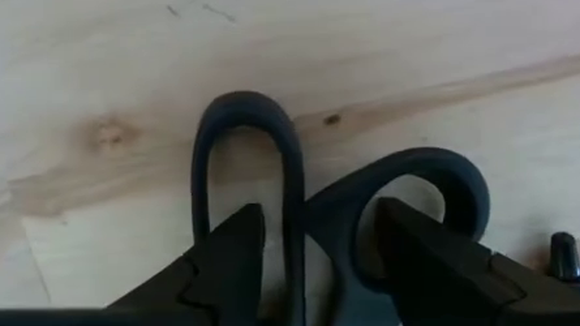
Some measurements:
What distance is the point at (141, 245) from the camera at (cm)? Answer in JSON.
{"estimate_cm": 10.0}
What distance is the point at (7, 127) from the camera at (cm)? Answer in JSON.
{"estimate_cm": 9.4}
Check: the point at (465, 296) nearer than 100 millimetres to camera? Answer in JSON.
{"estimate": true}
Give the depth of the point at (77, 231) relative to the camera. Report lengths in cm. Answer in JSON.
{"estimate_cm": 10.1}
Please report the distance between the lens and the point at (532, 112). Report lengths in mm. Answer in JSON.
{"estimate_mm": 86}
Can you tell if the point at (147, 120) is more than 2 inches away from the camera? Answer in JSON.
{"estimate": true}
